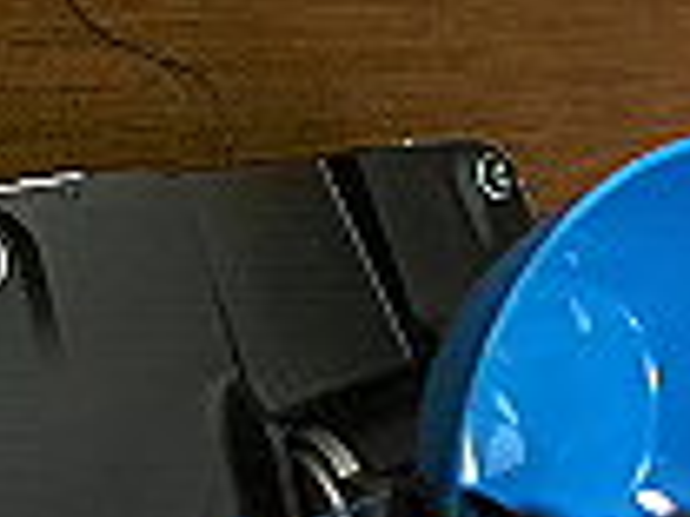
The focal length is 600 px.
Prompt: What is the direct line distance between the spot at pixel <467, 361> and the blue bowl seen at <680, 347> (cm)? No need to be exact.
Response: About 9 centimeters

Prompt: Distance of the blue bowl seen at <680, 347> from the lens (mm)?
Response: About 199 millimeters

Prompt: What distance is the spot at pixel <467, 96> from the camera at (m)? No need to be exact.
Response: About 1.03 meters

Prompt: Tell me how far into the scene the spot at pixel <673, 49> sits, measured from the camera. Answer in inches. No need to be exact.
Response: About 51 inches

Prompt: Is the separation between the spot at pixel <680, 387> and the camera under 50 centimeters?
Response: Yes

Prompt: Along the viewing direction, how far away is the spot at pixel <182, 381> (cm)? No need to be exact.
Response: About 46 centimeters

